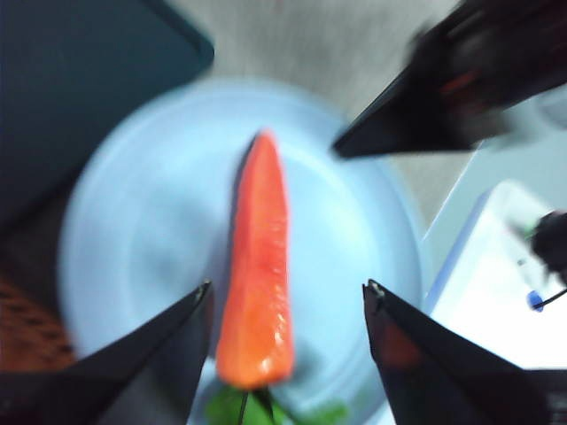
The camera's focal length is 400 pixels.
Depth reading at the surface at (3, 119)? Tell me briefly. I'd estimate 273 mm.
The surface at (367, 145) — depth? Tell me briefly. Depth: 220 mm.
Depth of the plate at (151, 229) from the viewer? Tell me briefly. Somewhere near 233 mm.
How far off is the surface at (20, 223) from whoever took this picture? Tell me briefly. It's about 242 mm away.
Estimate how far from the lens the carrot at (257, 266) is. Tell me briefly. 217 mm.
Distance from the carrot at (257, 266) to the plate at (151, 229)? Tell me briefly. I get 67 mm.
In the actual world, the surface at (58, 168) is how far from the white box at (497, 293)? Tell me briefly. Close to 360 mm.
